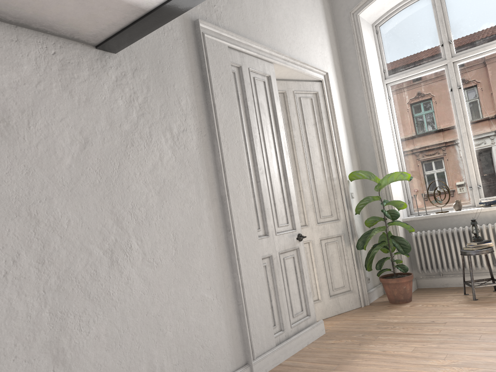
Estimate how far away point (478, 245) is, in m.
4.821
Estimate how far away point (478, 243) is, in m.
4.823
